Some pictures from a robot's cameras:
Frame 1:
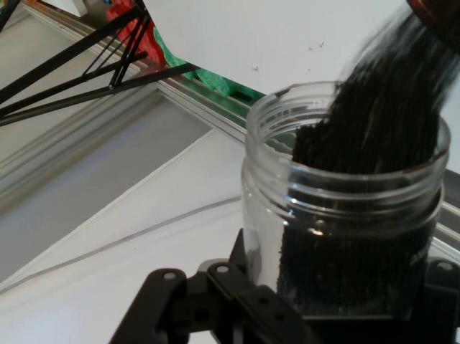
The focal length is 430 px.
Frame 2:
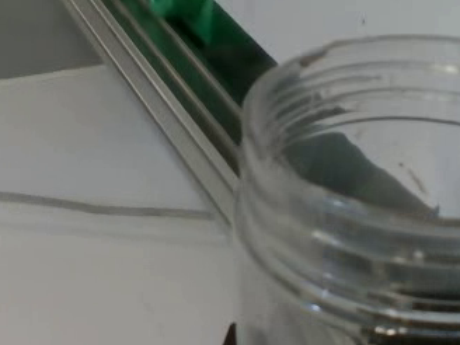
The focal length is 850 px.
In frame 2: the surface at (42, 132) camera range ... 31.5 in.
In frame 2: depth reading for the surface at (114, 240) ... 27.5 in.
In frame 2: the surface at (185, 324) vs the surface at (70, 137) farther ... The surface at (70, 137).
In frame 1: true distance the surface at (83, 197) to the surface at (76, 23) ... 37.9 in.
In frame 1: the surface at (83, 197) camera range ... 36.2 in.
